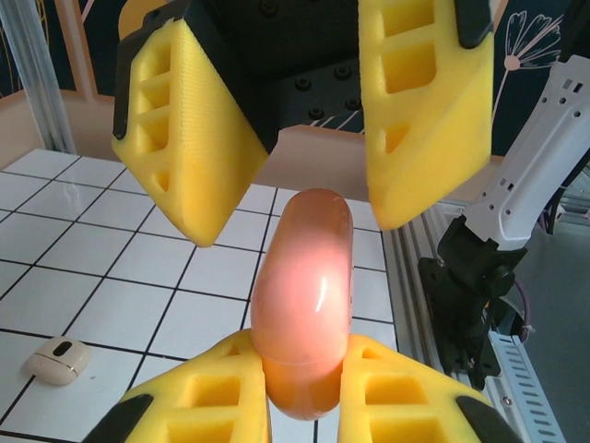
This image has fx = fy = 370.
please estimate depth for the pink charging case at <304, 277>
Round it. About 7 centimetres.
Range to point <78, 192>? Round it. I'd estimate 64 centimetres.
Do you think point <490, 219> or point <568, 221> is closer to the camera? Point <490, 219> is nearer.
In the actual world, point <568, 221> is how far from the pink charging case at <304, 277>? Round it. Close to 91 centimetres.
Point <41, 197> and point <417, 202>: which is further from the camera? I'd go with point <41, 197>.
